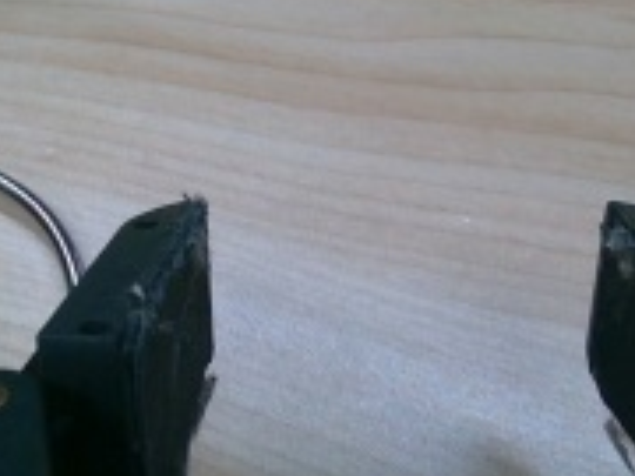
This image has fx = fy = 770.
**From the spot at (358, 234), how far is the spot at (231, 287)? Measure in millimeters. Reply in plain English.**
I'd say 26 millimetres.

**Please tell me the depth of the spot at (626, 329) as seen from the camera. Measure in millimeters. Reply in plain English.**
About 90 millimetres.

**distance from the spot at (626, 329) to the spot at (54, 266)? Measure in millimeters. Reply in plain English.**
~98 millimetres

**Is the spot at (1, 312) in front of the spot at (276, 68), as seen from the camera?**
Yep

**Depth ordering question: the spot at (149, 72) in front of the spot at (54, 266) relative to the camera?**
Nope

